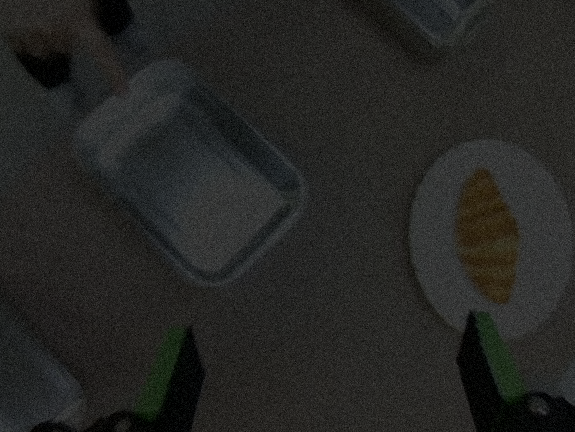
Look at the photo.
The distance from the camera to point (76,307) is fifteen inches.
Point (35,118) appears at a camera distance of fifty inches.
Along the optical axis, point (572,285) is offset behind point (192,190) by three inches.
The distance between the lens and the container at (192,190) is seventeen inches.
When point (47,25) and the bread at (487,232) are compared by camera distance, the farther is the bread at (487,232).
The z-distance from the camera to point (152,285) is sixteen inches.
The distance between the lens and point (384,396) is seventeen inches.
